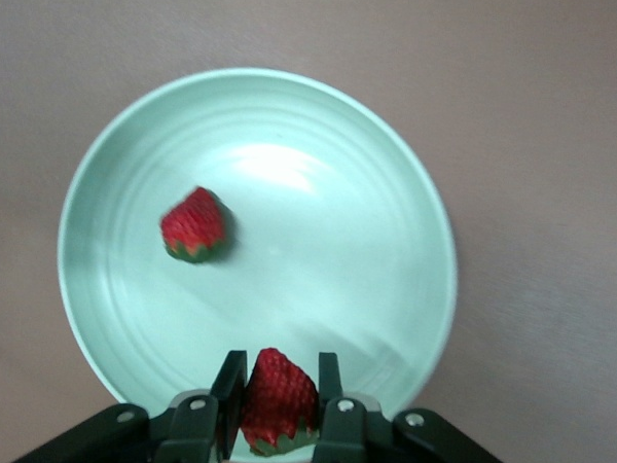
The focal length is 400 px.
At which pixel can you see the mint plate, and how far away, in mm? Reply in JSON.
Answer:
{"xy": [386, 172], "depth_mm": 194}

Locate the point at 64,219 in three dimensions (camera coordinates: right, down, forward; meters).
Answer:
(-0.125, -0.006, 0.202)

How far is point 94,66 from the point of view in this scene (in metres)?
0.22

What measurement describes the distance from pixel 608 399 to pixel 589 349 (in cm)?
3.0

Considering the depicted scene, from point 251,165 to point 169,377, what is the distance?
0.13 m

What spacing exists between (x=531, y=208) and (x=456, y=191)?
0.125 ft

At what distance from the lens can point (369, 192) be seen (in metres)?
0.20

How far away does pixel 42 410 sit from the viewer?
9.89 inches

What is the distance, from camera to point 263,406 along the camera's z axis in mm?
135

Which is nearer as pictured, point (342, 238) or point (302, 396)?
point (302, 396)

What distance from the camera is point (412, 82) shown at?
0.653 feet

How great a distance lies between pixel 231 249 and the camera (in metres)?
0.22

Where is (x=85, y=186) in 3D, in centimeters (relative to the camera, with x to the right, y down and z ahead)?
(-11.4, -2.3, 20.3)

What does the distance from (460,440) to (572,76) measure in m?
0.18

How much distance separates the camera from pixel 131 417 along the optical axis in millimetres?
107

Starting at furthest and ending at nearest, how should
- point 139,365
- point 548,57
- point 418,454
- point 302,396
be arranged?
point 139,365, point 548,57, point 302,396, point 418,454

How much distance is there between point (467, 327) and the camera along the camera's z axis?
21.2 centimetres

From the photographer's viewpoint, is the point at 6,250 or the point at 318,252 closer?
the point at 318,252
